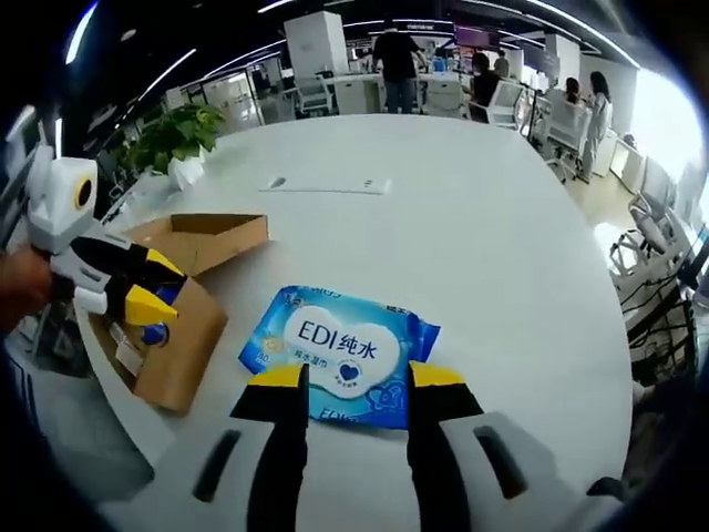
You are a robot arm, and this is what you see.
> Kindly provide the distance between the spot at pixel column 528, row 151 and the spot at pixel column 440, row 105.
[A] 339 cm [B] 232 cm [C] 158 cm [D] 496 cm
B
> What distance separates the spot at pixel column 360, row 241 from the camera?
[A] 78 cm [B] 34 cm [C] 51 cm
B
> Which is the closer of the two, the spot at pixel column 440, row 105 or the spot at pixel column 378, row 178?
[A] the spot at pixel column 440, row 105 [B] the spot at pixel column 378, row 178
B
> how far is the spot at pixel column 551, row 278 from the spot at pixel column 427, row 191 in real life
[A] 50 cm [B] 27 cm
B
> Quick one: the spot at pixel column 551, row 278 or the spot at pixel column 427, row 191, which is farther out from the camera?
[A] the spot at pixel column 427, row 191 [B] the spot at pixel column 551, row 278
A
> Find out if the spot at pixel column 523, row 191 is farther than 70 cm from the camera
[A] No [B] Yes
A
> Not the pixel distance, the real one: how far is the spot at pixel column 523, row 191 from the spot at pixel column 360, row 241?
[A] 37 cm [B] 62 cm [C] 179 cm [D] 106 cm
A
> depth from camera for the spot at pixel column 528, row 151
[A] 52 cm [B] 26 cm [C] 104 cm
A
